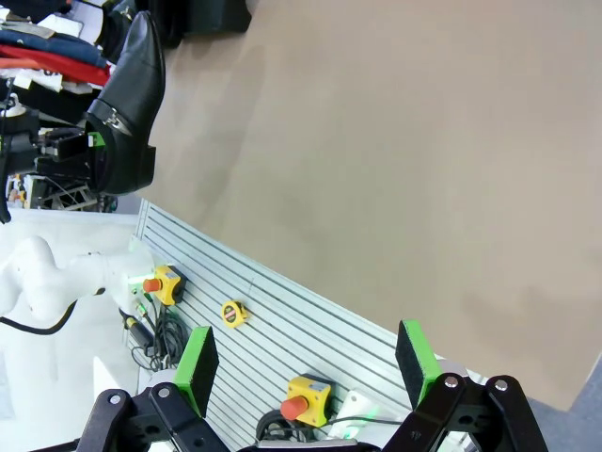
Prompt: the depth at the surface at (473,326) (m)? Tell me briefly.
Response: The surface at (473,326) lies at roughly 0.348 m from the camera.

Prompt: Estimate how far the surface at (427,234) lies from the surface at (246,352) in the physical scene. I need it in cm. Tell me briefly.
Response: Going straight from the surface at (246,352) to the surface at (427,234) covers 51.8 cm.

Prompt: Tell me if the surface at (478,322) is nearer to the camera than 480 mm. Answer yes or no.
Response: Yes.

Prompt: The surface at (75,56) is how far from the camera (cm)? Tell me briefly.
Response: From the viewpoint of this photo, the surface at (75,56) is 131.2 cm away.

